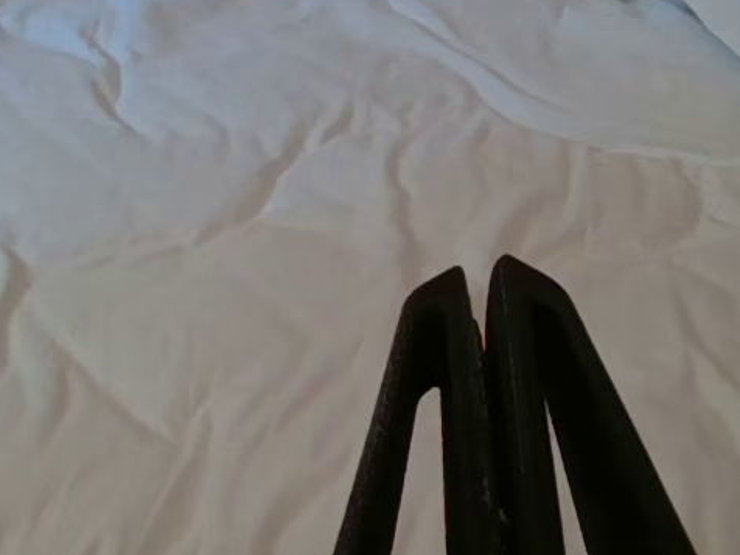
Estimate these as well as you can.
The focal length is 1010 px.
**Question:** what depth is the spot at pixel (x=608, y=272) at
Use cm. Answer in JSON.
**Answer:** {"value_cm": 63.6}

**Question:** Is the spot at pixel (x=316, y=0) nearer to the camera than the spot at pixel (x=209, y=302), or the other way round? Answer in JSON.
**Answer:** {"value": "spot at pixel (x=209, y=302)"}

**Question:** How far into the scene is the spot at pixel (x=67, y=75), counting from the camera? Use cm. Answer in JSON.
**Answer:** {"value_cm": 86.8}

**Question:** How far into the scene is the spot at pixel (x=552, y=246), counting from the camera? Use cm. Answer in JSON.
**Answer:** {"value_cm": 66.2}

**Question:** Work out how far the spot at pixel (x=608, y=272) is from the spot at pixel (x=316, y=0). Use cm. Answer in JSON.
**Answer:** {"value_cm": 46.1}

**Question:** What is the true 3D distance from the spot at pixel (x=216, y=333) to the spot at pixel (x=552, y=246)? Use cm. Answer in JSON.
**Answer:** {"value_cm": 22.7}

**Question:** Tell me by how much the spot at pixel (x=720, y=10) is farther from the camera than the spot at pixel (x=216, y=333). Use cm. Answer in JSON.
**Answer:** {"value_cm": 20.6}

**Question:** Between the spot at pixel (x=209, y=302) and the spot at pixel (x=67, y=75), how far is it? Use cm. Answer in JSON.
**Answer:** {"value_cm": 34.2}

